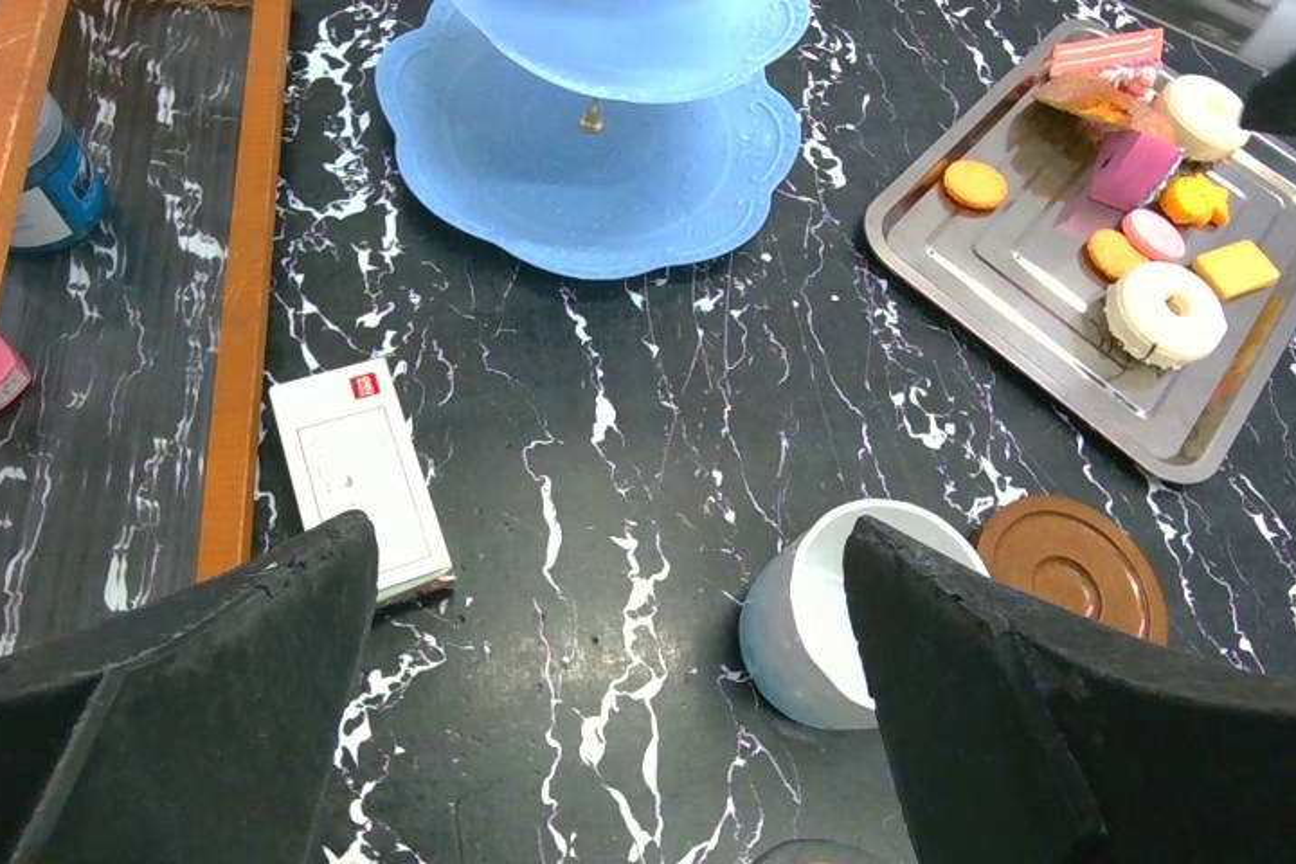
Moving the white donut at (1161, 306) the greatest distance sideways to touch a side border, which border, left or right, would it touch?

left

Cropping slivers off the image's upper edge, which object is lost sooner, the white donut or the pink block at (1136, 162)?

the pink block

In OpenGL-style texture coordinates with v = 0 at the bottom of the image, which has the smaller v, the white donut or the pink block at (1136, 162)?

the white donut

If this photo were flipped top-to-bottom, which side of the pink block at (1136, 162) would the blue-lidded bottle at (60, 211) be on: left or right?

left

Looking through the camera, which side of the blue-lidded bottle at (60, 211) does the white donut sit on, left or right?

right

